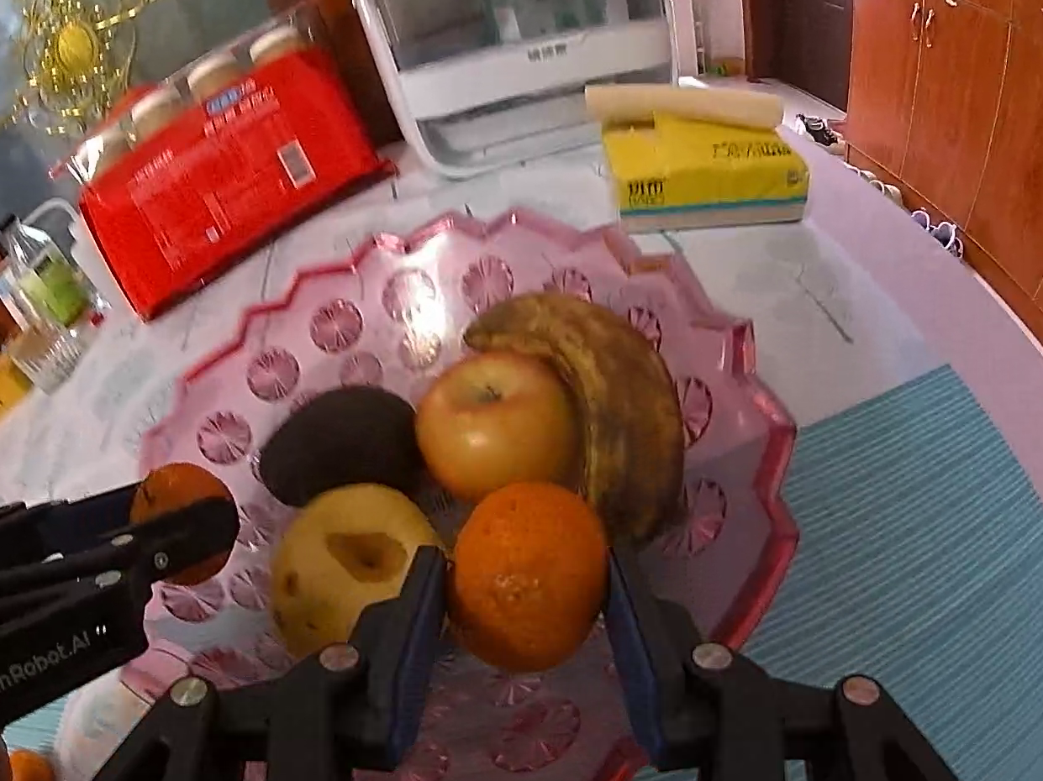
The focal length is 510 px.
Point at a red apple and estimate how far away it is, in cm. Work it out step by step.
Pixel: (497, 427)
Edges: (416, 437), (576, 411)
Size in pixels = sqrt((576 - 416)^2 + (437 - 411)^2) = 162 px
Physical size: about 6.2 cm
Depth = focal length * physical size / size in pixels = 510 * 6.2 / 162 = 19.5 cm
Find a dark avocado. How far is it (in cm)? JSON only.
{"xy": [341, 444], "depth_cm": 19.9}
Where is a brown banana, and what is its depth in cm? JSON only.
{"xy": [606, 385], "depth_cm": 17.4}
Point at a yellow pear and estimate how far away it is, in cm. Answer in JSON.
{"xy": [345, 570], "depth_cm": 15.3}
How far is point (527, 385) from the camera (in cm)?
18.7
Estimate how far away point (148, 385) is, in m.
0.355
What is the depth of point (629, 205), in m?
0.305
